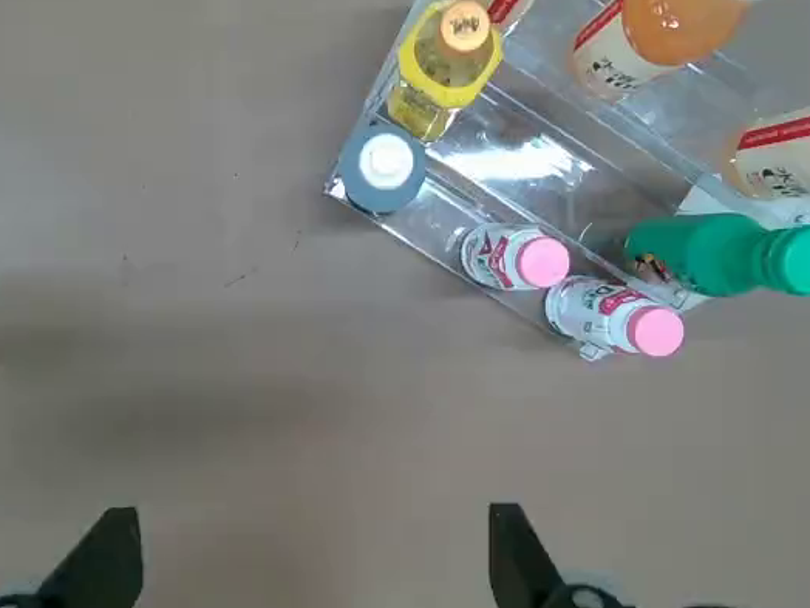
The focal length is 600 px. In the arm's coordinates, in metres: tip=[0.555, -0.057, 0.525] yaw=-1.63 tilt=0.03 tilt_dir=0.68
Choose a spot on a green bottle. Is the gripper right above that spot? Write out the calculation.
Green bottle: at (719, 254)
Going straight down, the gripper lands at: (355, 304)
Gap right in the image ≈ 0.271 m
Gap up in the image ≈ 0.058 m
Image right, in the arm's axes = (cos(yaw), sin(yaw)) = (cos(-1.63), sin(-1.63)) = (-0.059, -0.998)
Image up, in the arm's axes = (-sin(yaw), cos(yaw)) = (0.998, -0.059)
Move = gap right × image right + gap up × image up = 0.271 × (-0.059, -0.998) + 0.058 × (0.998, -0.059) = (0.042, -0.274) m
Goal = tip + move = (0.555, -0.057) + (0.042, -0.274) = (0.597, -0.331) m
Length of the move = √(0.042² + (-0.274)²) = 0.277 m
Lined up (within 0.02 m)? 0.277 ≥ 0.02, so no
